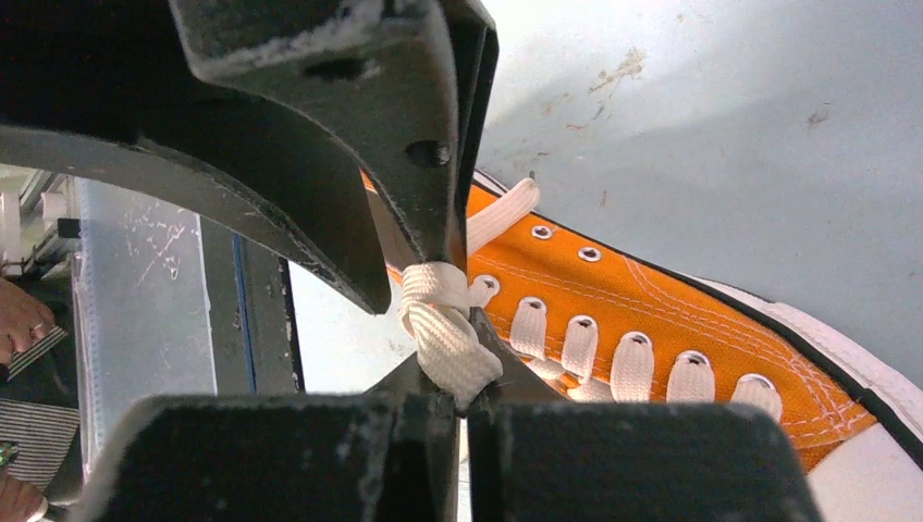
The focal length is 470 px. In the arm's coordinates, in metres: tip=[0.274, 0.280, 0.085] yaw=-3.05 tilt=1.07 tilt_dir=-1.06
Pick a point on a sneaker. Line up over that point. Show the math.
Sneaker: pixel (629, 331)
Going straight down, the gripper lands at: (570, 306)
Gap right in the image ≈ 0.041 m
Gap up in the image ≈ -0.005 m
Image right, in the arm's axes = (cos(yaw), sin(yaw)) = (cos(-3.05), sin(-3.05)) = (-0.996, -0.091)
Image up, in the arm's axes = (-sin(yaw), cos(yaw)) = (0.091, -0.996)
Move = gap right × image right + gap up × image up = 0.041 × (-0.996, -0.091) + (-0.005) × (0.091, -0.996) = (-0.041, 0.001) m
New position = tip + move = (0.274, 0.280) + (-0.041, 0.001) = (0.233, 0.281) m
Distance to move = √((-0.041)² + 0.001²) = 0.041 m
Lined up before the move (within 0.02 m)? 0.041 ≥ 0.02, so no
